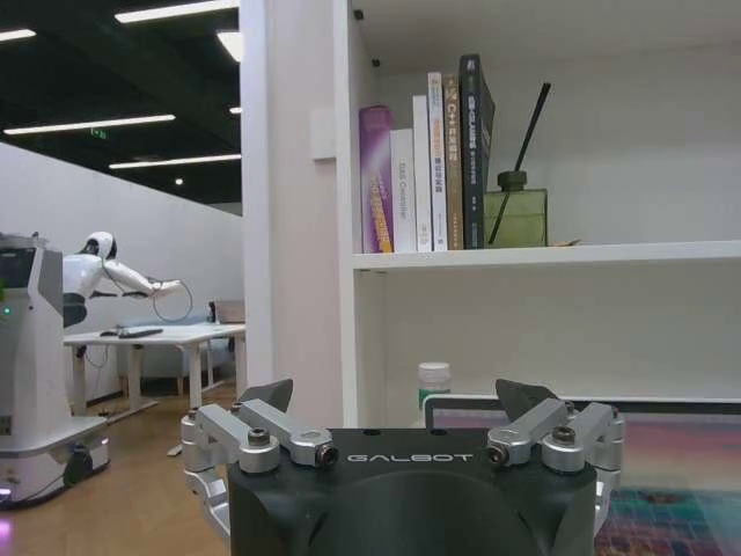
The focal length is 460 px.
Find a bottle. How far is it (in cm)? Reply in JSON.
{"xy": [433, 373], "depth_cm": 56.3}
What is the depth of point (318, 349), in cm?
82.5
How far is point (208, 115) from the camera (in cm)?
595.0
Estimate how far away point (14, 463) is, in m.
2.131
